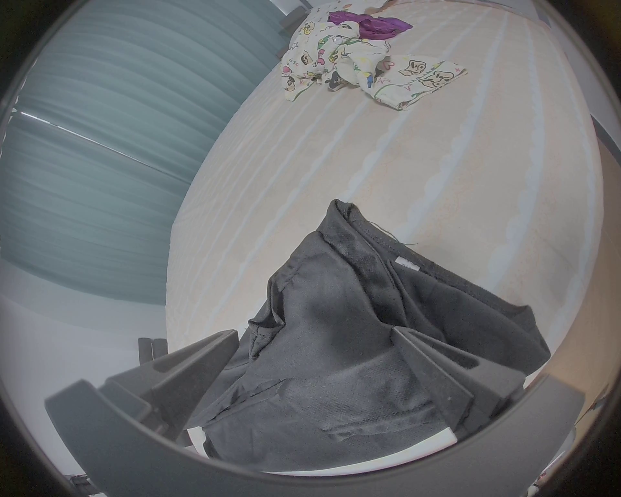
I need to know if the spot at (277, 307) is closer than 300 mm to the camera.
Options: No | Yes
Yes

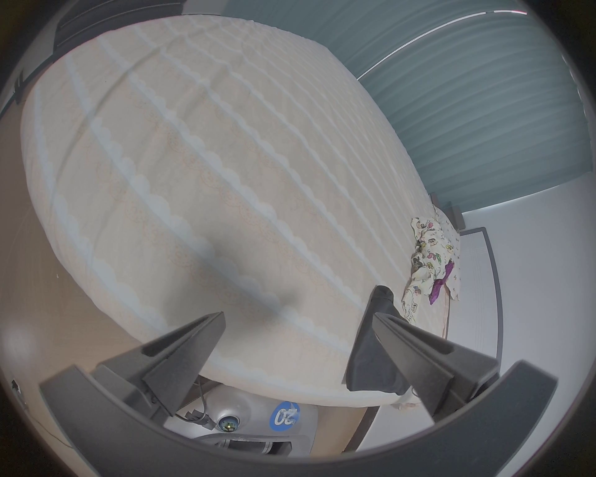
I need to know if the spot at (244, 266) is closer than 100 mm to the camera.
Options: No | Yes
No

